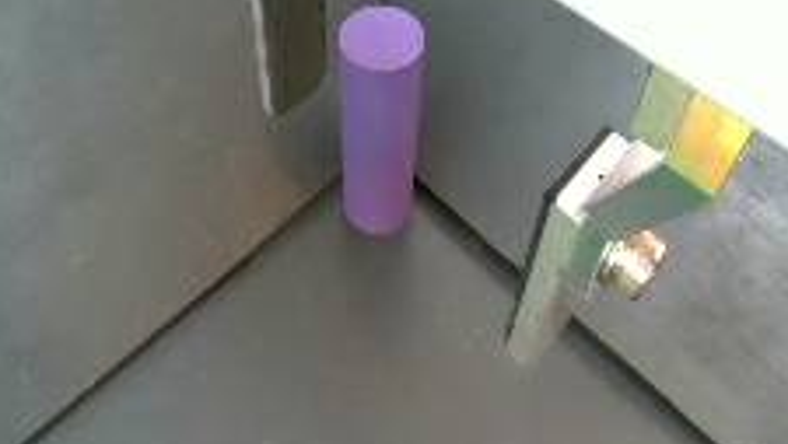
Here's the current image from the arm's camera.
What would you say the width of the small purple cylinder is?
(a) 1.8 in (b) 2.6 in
(a) 1.8 in
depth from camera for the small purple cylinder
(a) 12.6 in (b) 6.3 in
(a) 12.6 in
